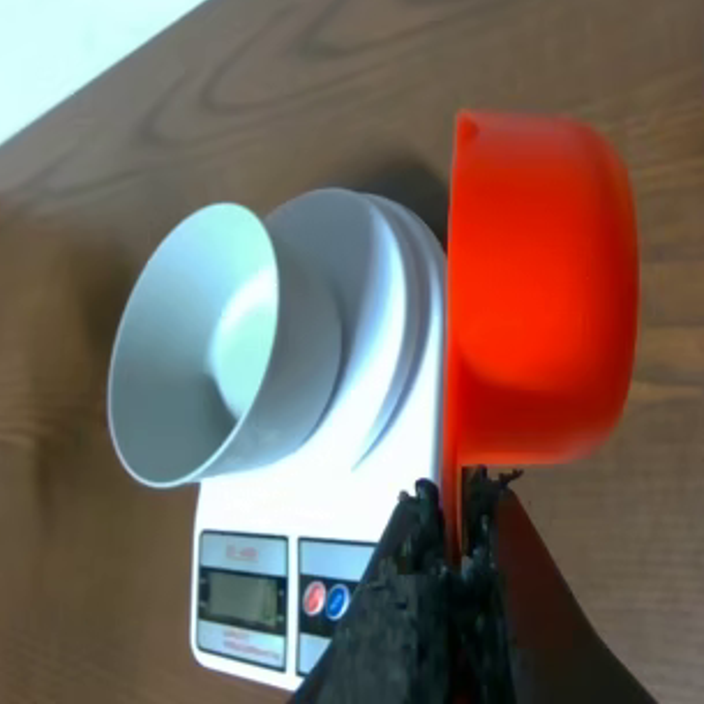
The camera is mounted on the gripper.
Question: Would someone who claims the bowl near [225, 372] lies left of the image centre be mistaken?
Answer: no

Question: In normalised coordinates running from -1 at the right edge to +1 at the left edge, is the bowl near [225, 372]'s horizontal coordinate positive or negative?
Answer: positive

